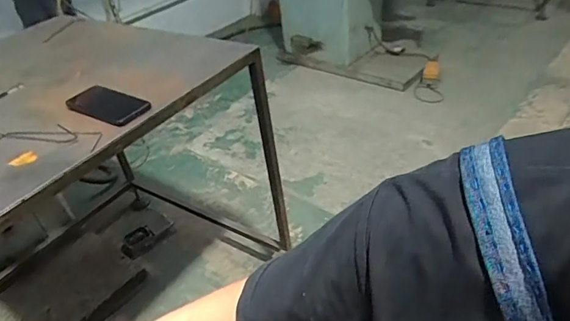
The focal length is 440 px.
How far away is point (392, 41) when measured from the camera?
2.56m

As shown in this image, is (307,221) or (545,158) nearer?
(545,158)

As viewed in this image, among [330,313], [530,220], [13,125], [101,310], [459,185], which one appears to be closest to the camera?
[530,220]

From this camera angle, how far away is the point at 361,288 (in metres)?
0.24

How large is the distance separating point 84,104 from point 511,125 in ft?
5.51

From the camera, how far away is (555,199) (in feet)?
0.63

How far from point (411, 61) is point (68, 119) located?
6.014ft

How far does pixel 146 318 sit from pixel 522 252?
4.671 feet

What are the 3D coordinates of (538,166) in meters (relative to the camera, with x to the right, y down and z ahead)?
(0.115, 0.003, 0.200)

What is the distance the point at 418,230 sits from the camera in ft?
0.71

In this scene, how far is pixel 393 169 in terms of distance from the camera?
1735mm

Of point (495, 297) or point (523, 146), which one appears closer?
point (495, 297)

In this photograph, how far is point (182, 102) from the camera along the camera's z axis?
32.72 inches

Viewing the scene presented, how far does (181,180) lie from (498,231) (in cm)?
182.6

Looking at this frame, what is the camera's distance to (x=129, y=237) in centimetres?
163.9

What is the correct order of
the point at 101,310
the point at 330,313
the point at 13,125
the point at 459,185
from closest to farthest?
the point at 459,185, the point at 330,313, the point at 13,125, the point at 101,310

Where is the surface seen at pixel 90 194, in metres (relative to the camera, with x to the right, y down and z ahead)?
(-0.840, 0.149, 1.899)

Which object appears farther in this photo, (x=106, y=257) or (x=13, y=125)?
(x=106, y=257)

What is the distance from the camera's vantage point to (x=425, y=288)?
214 mm

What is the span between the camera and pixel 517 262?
19.3cm

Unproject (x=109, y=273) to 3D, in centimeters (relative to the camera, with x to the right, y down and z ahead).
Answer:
(-58.2, 37.4, 146.3)

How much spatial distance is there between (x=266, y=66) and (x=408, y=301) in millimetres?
2661

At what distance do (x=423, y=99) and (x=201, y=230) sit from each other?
1.22 meters
